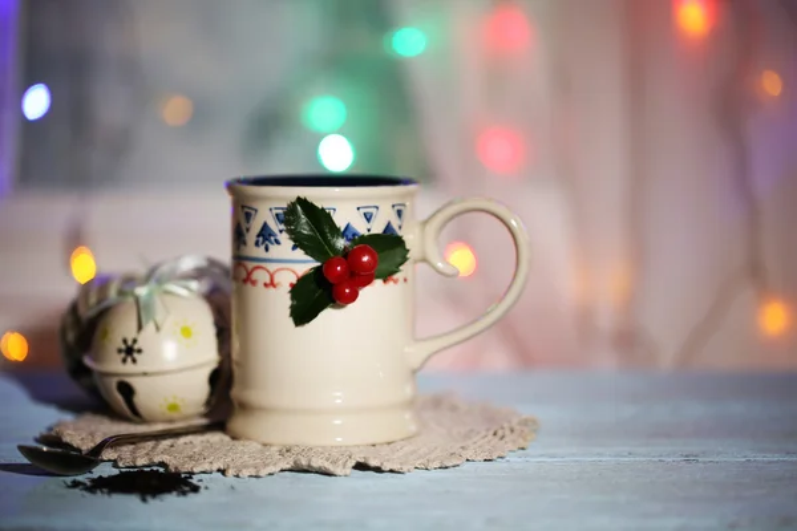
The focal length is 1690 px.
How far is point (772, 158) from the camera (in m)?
1.00
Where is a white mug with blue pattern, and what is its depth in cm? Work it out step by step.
Position in the image: (347, 340)
Opposite edges: (275, 444), (403, 178)
Size in the image = sqrt((403 - 275)^2 + (444 - 178)^2) = 295 px
Physical size ≈ 13.0 cm
Distance = focal length * physical size / size in the image = 1690 * 13.0 / 295 = 74.5 cm
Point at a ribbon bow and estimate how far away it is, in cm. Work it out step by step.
Position in the image: (161, 286)
Opposite edges: (89, 315), (223, 266)
Size in the image = sqrt((223 - 89)^2 + (315 - 266)^2) = 143 px
Physical size ≈ 6.9 cm
Distance = focal length * physical size / size in the image = 1690 * 6.9 / 143 = 81.5 cm
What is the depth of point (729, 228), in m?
1.01
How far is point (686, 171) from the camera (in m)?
1.00
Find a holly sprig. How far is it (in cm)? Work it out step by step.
Position in the image: (327, 248)
Opposite edges: (291, 288), (403, 238)
Size in the image = sqrt((403 - 291)^2 + (288 - 238)^2) = 123 px
Physical size ≈ 5.3 cm
Distance = focal length * physical size / size in the image = 1690 * 5.3 / 123 = 72.8 cm
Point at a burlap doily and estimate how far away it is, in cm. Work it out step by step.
Position in the image: (254, 458)
Opposite edges: (47, 434), (533, 434)
Size in the image = 533 - 47 = 486 px
Physical size ≈ 21.5 cm
Distance = focal length * physical size / size in the image = 1690 * 21.5 / 486 = 74.8 cm
